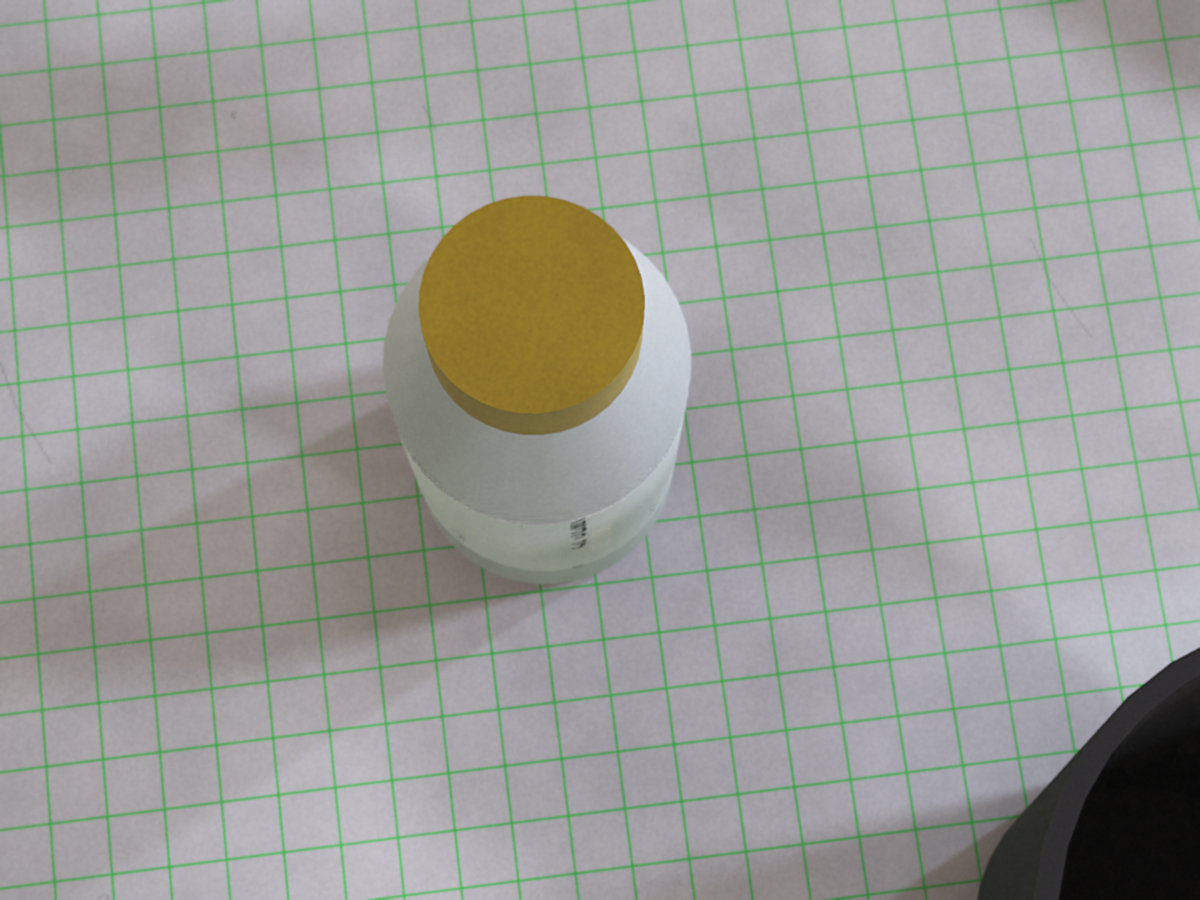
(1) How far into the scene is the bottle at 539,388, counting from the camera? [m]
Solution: 0.284 m
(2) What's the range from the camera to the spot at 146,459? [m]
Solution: 0.382 m
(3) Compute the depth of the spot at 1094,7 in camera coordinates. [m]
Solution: 0.401 m
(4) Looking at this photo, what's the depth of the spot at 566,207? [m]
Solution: 0.290 m
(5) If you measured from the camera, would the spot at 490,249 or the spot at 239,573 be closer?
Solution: the spot at 490,249
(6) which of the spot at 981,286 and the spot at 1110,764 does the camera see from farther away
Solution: the spot at 981,286
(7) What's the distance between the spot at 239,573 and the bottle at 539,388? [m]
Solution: 0.112 m
